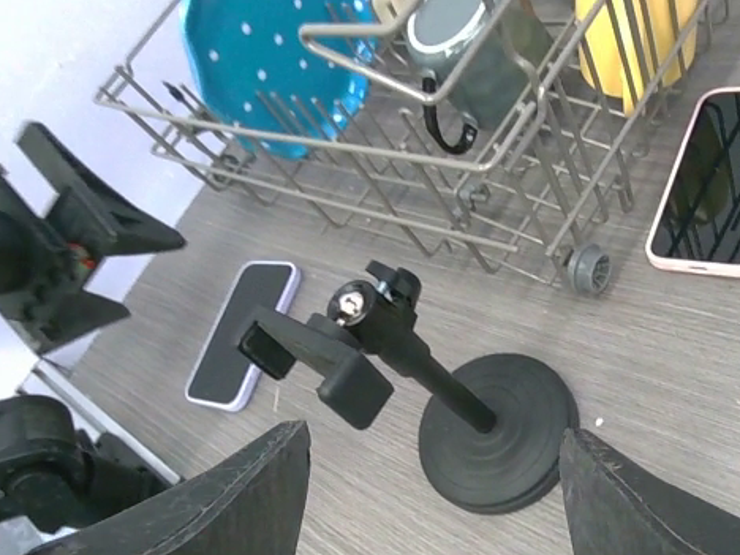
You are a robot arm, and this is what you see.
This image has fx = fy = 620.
Input: How far forward along the tool axis does the black stand seen at (498, 413) sit relative to the gripper's fingertips? Use cm.
Output: The black stand seen at (498, 413): 15.6 cm.
Input: How far forward along the tool axis does the phone seen at (728, 188) sit relative to the gripper's fingertips? Use cm.
Output: The phone seen at (728, 188): 27.5 cm.
Input: Align with the phone seen at (728, 188): left or right?
Output: Pretty sure it's right.
Input: hmm, the black stand seen at (498, 413)... left of my hand or right?
Output: Right, as far as I can tell.
